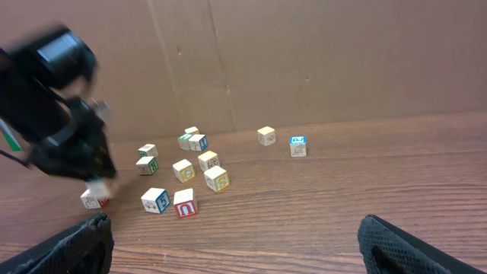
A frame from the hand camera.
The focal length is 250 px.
1. Which side of the cream cube located at (185, 173), right or left in the camera view, faces away from the blue-faced cube located at (297, 140)?
left
2. If the photo were rotated 180 degrees, which side of the cream cube located at (185, 173) would the blue-faced cube located at (297, 140) be on, left or right?
left
